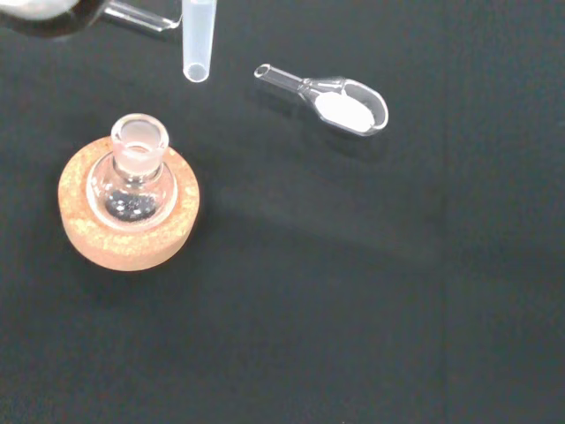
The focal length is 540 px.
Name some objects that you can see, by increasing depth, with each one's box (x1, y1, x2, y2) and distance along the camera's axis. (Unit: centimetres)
1. clear glass flask: [86, 114, 177, 231], 29.1 cm
2. clear glass tube: [104, 0, 181, 33], 40.2 cm
3. clear glass tube: [254, 64, 304, 94], 40.4 cm
4. white powder: [314, 92, 375, 132], 41.5 cm
5. glass weighing funnel: [254, 64, 388, 137], 41.6 cm

